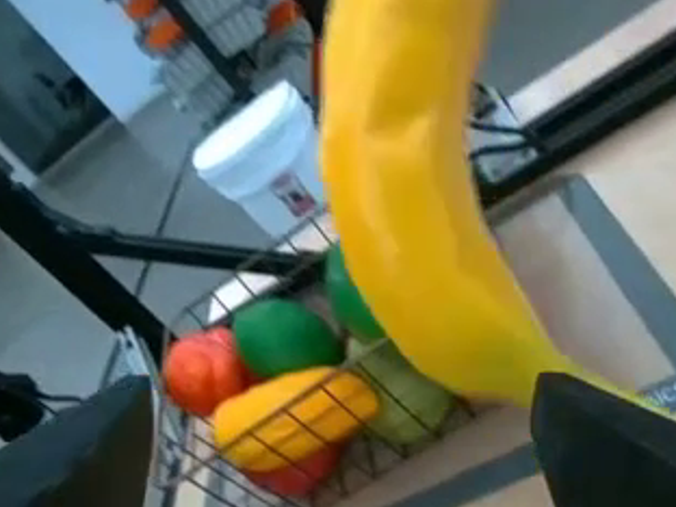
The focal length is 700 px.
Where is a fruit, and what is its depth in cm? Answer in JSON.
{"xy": [321, 395], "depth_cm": 45.8}
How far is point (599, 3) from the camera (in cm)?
265.5
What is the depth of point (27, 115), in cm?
548.1
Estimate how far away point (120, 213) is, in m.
4.668
